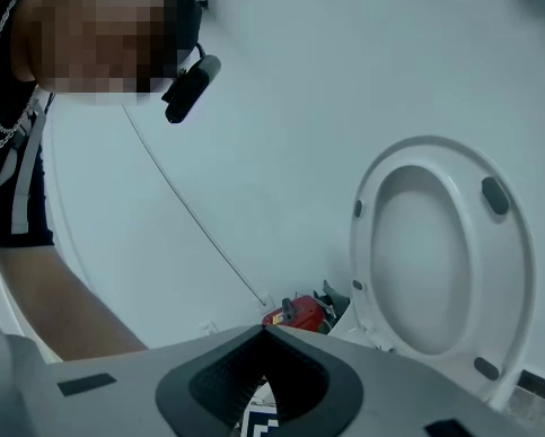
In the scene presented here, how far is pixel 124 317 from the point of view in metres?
0.67

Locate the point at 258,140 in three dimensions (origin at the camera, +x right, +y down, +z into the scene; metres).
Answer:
(-0.069, -0.408, 0.864)

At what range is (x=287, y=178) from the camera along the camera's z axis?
2.874 feet

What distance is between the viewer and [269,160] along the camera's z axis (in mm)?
867

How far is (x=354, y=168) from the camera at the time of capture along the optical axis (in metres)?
0.66

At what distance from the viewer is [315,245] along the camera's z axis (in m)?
0.89

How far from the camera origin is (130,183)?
0.73 m

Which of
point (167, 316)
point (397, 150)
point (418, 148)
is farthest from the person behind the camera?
point (167, 316)

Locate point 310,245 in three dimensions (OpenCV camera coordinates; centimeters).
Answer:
(20.3, 14.1, 88.1)

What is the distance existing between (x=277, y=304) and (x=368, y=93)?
0.98m

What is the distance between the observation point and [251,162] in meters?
0.85

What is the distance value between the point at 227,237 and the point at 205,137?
53.1 cm

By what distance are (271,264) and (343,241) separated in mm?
426

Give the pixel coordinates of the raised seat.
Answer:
(440, 265)

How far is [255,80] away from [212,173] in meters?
0.63

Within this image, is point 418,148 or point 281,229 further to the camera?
point 281,229

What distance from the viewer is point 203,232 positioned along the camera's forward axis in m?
0.79

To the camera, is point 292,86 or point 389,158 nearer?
point 389,158
